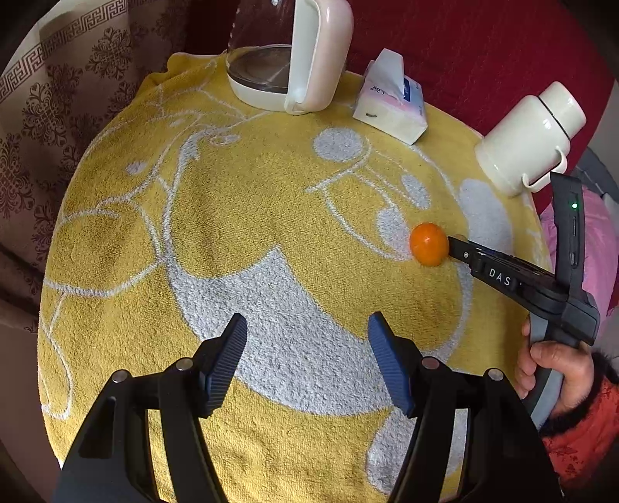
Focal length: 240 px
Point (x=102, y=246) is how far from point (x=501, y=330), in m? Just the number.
0.440
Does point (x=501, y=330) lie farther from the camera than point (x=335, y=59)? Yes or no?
yes
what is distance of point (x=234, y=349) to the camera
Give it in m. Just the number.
0.096
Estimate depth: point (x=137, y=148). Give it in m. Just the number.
0.189
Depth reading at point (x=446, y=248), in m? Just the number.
0.194
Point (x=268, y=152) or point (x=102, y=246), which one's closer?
point (x=102, y=246)
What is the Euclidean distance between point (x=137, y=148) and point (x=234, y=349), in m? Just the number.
0.237
